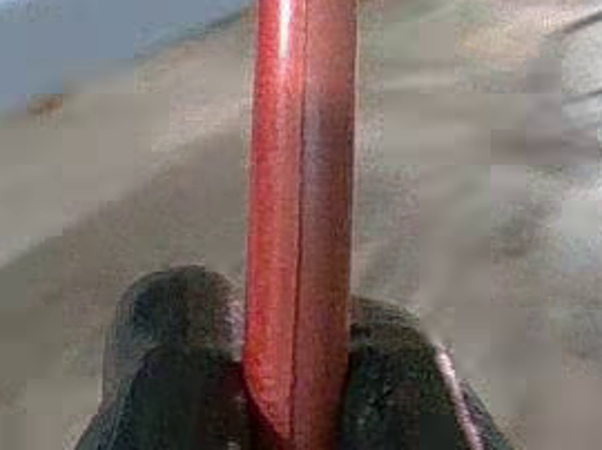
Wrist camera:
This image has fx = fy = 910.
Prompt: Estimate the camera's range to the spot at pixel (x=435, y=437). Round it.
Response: 7 centimetres

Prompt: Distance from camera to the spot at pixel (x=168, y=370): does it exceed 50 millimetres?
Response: Yes

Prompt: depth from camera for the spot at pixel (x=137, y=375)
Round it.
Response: 7 centimetres

